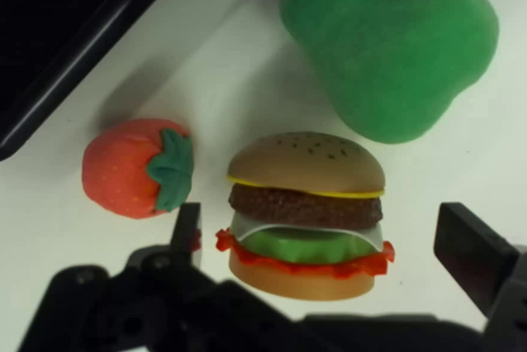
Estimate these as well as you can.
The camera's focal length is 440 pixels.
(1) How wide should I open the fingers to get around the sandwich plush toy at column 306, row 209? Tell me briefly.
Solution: Around 5.6 centimetres across.
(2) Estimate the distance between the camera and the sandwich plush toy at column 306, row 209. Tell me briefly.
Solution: 15.7 centimetres.
